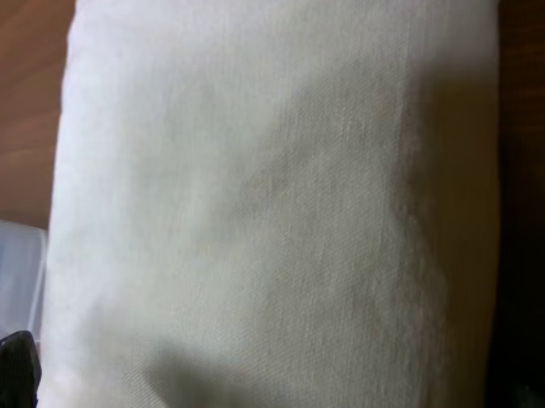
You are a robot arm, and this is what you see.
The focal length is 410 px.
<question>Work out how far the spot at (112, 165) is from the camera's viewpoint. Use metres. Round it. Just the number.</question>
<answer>0.12</answer>
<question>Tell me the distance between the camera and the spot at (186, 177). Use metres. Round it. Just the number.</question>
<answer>0.10</answer>
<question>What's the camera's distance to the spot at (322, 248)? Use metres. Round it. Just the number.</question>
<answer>0.08</answer>
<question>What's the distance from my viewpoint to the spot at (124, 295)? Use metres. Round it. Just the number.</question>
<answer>0.11</answer>
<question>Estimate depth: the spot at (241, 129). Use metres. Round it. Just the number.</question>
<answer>0.10</answer>
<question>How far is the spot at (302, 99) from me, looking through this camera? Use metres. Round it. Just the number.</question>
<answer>0.09</answer>
